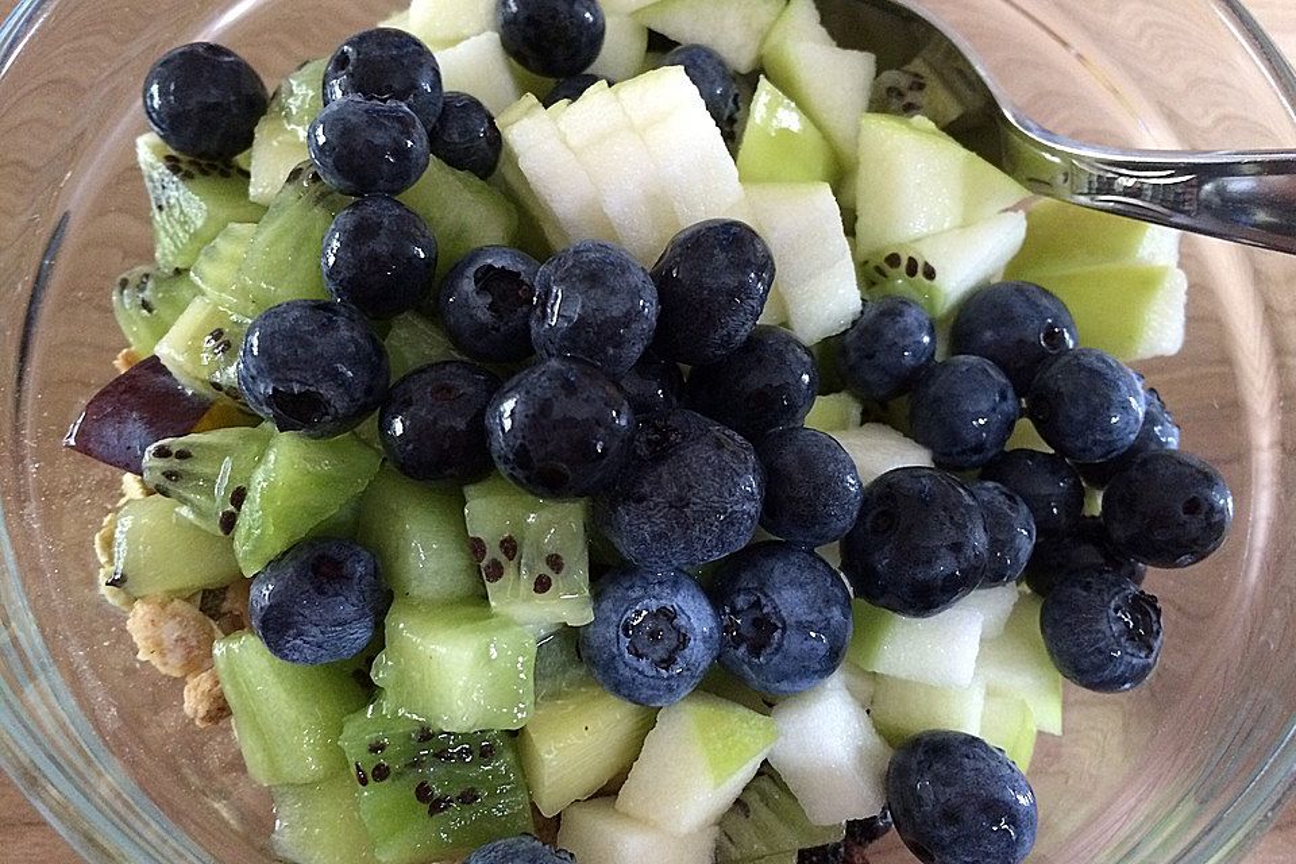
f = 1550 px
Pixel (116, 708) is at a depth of 16.7 cm.
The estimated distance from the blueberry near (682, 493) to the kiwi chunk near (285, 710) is 4.6 cm.
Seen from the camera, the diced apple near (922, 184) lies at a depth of 17.5 cm.
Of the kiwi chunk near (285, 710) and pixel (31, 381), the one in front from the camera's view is the kiwi chunk near (285, 710).
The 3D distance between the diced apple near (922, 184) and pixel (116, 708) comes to 10.6 cm.
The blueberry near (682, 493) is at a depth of 14.2 cm.
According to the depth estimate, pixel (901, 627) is 15.7 cm from the camera.
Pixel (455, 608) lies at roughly 14.8 cm from the camera.
